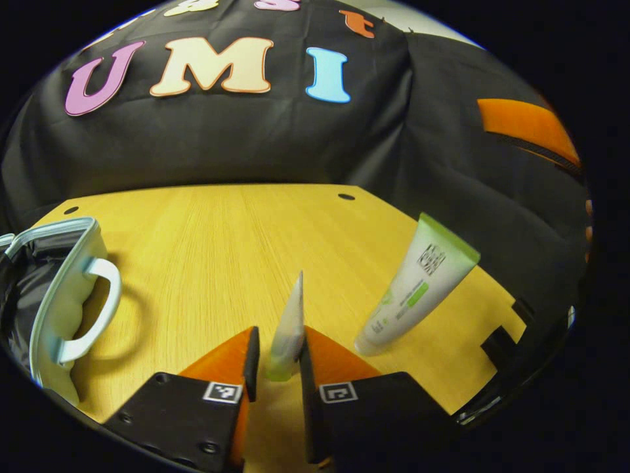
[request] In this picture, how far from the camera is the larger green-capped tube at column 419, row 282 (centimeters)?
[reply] About 13.1 centimeters
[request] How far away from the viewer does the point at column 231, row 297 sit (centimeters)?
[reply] About 23.0 centimeters
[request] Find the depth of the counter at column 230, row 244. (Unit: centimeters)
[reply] About 32.6 centimeters
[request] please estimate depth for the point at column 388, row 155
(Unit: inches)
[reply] About 29.6 inches
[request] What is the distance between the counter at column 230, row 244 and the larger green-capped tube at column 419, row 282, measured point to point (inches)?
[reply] About 11.4 inches
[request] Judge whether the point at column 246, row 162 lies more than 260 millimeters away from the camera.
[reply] Yes
